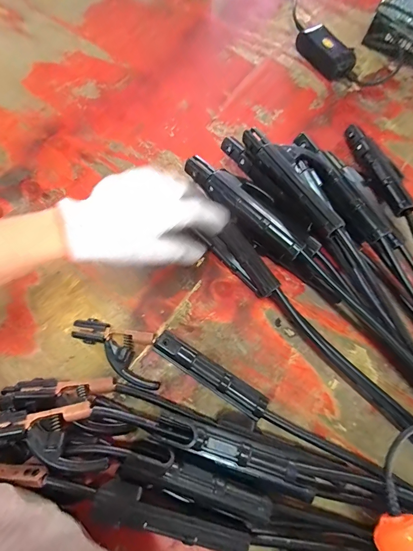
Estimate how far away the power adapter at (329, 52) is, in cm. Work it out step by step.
Edge pixels: (300, 31), (347, 74)
True span ≈ 13.2 cm
Span in the image = √((347 - 300)² + (74 - 31)²) = 64 px
Focal length ≈ 310 px
Distance from the camera = focal length · true span / span in the image = 310 · 13.2 / 64 = 63.9 cm
